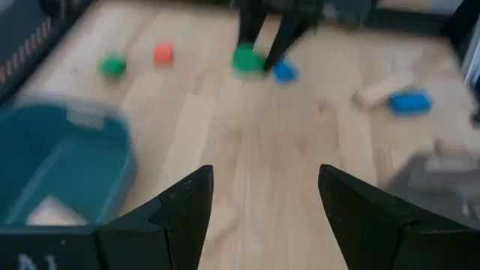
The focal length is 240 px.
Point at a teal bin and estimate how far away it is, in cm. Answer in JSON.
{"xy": [67, 160], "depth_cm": 31.3}
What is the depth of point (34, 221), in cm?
24.9
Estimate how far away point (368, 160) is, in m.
0.334
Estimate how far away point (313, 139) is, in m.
0.348
